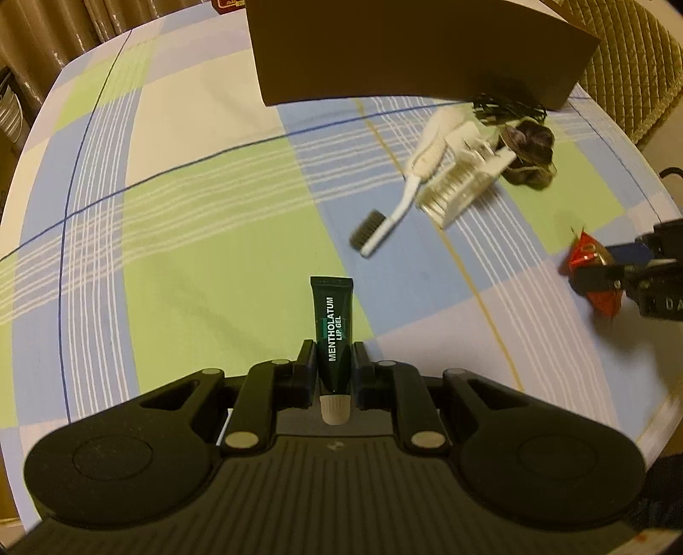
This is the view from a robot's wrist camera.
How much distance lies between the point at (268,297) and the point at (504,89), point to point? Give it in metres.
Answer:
It comes to 0.298 m.
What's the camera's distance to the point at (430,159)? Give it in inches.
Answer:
Somewhere near 8.5 in.
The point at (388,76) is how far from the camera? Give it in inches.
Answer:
It's roughly 9.4 in from the lens.
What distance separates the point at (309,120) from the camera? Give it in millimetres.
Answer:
It's roughly 248 mm from the lens.
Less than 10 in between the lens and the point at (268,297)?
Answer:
yes
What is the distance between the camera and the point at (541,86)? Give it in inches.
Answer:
9.5 in from the camera.
